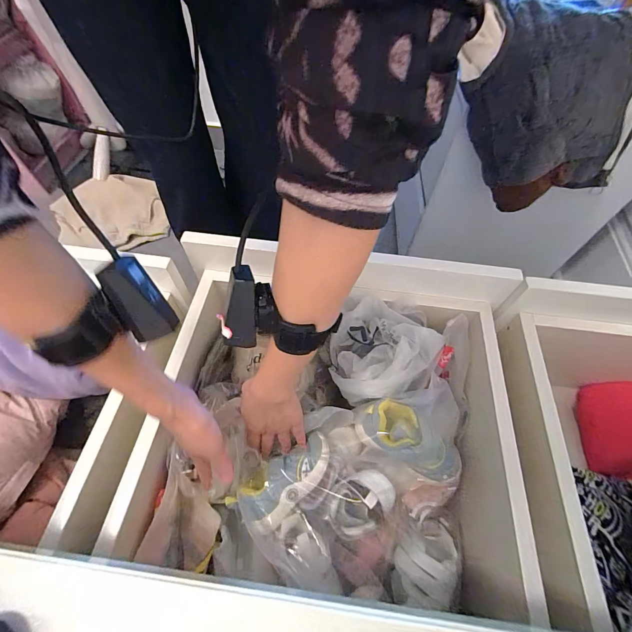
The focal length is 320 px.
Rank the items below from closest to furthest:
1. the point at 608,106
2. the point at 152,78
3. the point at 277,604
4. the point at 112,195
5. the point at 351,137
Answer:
1. the point at 351,137
2. the point at 277,604
3. the point at 152,78
4. the point at 608,106
5. the point at 112,195

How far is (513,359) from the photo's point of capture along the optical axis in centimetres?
46.7

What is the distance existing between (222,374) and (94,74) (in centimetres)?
41.3

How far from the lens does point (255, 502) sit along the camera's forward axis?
39.0 cm

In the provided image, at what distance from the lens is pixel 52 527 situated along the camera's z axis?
1.094ft

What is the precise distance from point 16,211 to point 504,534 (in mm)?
530

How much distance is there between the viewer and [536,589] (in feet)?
1.04

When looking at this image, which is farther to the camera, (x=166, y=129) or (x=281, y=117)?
(x=166, y=129)

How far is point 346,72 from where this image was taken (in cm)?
13.5

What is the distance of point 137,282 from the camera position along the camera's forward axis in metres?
0.25

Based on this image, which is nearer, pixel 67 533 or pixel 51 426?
pixel 67 533

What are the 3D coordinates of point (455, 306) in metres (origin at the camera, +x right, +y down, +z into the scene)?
(0.225, -0.015, 0.519)

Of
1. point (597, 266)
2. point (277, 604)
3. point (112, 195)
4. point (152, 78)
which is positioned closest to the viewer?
point (277, 604)

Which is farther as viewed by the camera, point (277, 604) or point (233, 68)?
point (233, 68)

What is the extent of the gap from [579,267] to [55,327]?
3.559 ft

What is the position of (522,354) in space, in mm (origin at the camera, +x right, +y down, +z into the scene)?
(294, 55, 459)

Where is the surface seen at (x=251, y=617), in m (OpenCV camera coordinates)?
(-0.059, 0.277, 0.295)

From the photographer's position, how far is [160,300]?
0.27 metres

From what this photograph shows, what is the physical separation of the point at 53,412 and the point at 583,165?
0.93 metres

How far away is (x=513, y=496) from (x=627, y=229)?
75.0 cm

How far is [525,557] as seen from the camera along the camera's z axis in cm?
33.2

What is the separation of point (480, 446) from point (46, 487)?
0.60 meters

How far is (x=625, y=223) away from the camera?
748 mm
